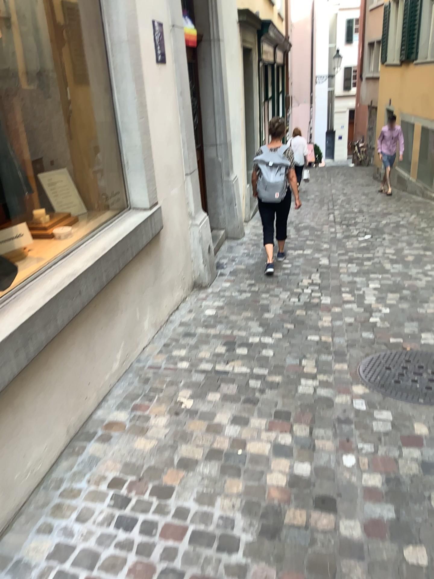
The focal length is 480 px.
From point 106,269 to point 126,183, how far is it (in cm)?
96

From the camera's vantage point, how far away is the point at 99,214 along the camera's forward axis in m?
3.28

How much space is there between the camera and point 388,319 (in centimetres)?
367

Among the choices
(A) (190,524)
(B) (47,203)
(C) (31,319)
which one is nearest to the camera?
(A) (190,524)

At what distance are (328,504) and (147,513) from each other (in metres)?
0.72

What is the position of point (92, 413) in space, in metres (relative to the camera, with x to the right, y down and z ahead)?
(-0.64, 0.68, 2.50)

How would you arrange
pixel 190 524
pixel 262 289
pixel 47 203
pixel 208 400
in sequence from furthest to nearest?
pixel 262 289, pixel 47 203, pixel 208 400, pixel 190 524

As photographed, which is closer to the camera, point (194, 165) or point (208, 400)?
point (208, 400)

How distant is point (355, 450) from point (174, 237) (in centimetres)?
236

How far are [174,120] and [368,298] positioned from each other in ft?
7.26

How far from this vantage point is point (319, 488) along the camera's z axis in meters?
2.02

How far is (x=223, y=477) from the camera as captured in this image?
207cm

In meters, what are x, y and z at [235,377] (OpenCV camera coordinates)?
(0.11, 0.57, 2.88)

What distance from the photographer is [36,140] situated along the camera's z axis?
11.1ft

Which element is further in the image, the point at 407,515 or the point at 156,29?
the point at 156,29

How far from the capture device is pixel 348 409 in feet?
8.35

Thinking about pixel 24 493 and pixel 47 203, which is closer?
pixel 24 493

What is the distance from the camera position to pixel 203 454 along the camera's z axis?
2.21m

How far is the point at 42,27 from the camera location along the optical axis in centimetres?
281

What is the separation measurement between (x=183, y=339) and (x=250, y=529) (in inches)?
67.1

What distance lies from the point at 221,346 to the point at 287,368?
20.2 inches

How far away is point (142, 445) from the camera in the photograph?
226cm

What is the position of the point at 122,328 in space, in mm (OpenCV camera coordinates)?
(-589, 281, 3006)
